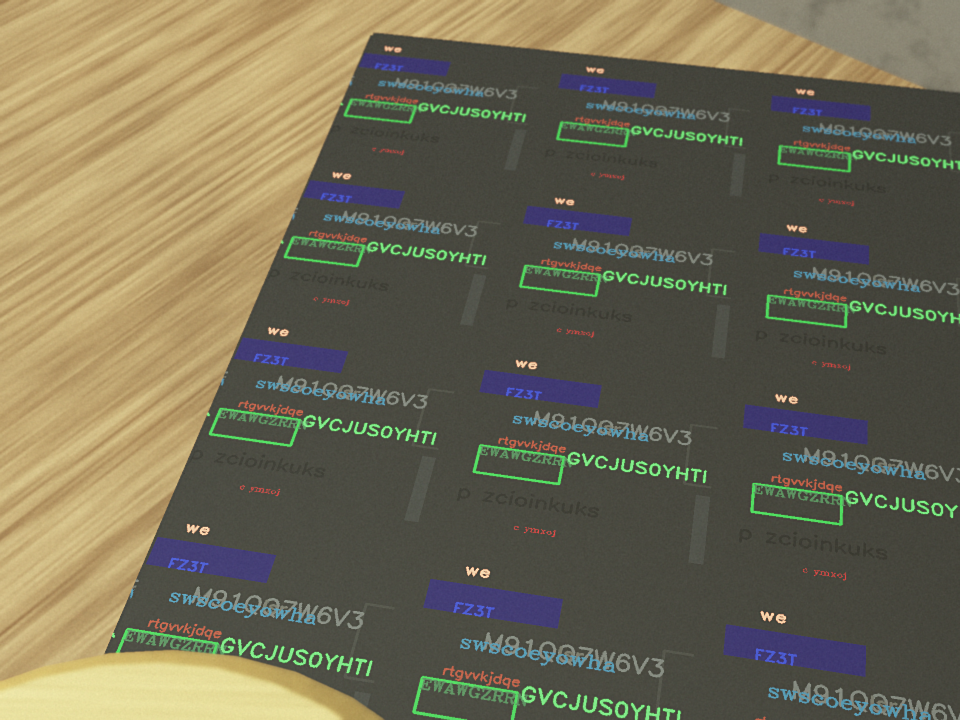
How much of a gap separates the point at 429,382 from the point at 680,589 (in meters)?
0.070

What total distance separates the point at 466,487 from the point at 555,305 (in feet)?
0.178

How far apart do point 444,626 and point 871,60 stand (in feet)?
1.688

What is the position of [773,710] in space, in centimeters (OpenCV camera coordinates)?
(5.0, 6.0, 24.8)

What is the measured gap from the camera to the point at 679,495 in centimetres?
28.1

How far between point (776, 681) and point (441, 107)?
6.97 inches

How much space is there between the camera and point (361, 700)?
0.820 feet

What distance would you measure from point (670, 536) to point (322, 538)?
6.5cm

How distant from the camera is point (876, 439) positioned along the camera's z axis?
290mm

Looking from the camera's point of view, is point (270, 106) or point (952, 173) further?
point (270, 106)

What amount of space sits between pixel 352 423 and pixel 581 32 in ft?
0.549

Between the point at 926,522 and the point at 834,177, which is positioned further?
the point at 834,177

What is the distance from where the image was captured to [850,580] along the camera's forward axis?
26.7cm

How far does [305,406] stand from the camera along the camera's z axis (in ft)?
0.976

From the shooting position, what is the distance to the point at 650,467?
0.286 meters

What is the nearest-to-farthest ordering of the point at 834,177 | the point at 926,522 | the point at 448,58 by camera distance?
the point at 926,522
the point at 834,177
the point at 448,58

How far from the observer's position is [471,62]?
0.382m

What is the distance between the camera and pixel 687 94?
14.61 inches

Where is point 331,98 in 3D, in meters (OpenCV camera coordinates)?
(-0.040, -0.070, 0.391)

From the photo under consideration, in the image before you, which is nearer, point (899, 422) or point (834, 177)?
point (899, 422)

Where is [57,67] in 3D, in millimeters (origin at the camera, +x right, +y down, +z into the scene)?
(-116, -81, 402)

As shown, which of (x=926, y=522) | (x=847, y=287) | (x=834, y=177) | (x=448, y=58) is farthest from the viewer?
(x=448, y=58)

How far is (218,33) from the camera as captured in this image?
16.27 inches
